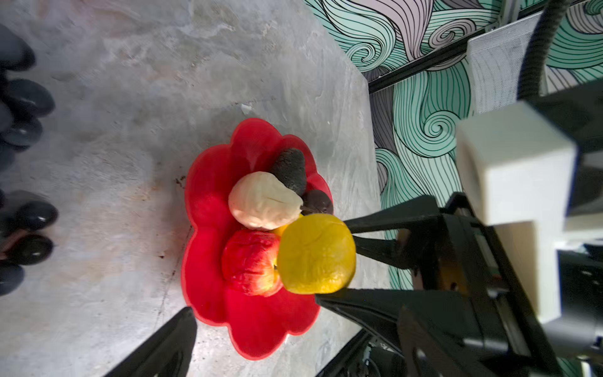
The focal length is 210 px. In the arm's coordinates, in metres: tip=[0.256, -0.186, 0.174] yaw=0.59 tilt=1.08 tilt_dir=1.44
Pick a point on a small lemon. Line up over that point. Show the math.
Small lemon: pixel (317, 249)
Where the gripper would land: (183, 286)
Error right in the picture ≈ 0.022 m
Error up in the picture ≈ 0.026 m
Picture right, in the arm's axes = (cos(yaw), sin(yaw)) = (cos(0.59), sin(0.59)) = (0.831, 0.556)
Picture up, in the arm's axes = (-sin(yaw), cos(yaw)) = (-0.556, 0.831)
Move = error right × picture right + error up × picture up = 0.022 × (0.831, 0.556) + 0.026 × (-0.556, 0.831) = (0.004, 0.034) m
Target = tip + move = (0.256, -0.186) + (0.004, 0.034) = (0.260, -0.152) m
Distance to move = √(0.004² + 0.034²) = 0.034 m
Already lined up (within 0.02 m)? 0.034 ≥ 0.02, so no
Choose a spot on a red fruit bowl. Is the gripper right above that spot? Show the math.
Red fruit bowl: pixel (258, 318)
Where the gripper would land: (183, 286)
Error right in the picture ≈ 0.099 m
Error up in the picture ≈ -0.046 m
Picture right, in the arm's axes = (cos(yaw), sin(yaw)) = (cos(0.59), sin(0.59)) = (0.831, 0.556)
Picture up, in the arm's axes = (-sin(yaw), cos(yaw)) = (-0.556, 0.831)
Move = error right × picture right + error up × picture up = 0.099 × (0.831, 0.556) + (-0.046) × (-0.556, 0.831) = (0.108, 0.017) m
Target = tip + move = (0.256, -0.186) + (0.108, 0.017) = (0.364, -0.169) m
Distance to move = √(0.108² + 0.017²) = 0.109 m
Lined up (within 0.02 m)? 0.109 ≥ 0.02, so no
